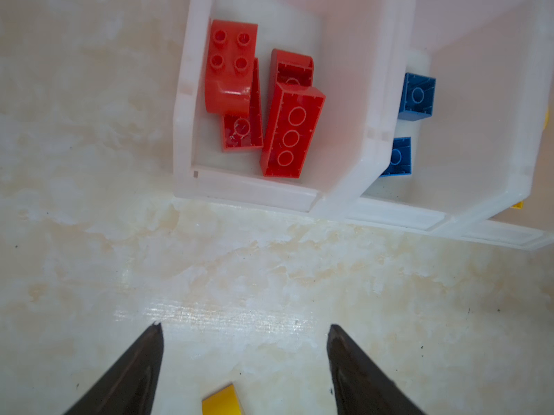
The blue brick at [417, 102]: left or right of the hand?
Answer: Looks like right.
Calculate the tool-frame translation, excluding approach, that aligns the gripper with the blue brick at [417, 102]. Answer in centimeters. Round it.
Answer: Go 16cm to the right and 7cm up.
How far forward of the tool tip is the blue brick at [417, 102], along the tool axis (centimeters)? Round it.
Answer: Something like 16cm.
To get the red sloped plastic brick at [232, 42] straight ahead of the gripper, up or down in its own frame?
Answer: The gripper should go up.
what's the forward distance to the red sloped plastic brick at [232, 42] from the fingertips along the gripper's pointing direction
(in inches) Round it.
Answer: 5in or so.
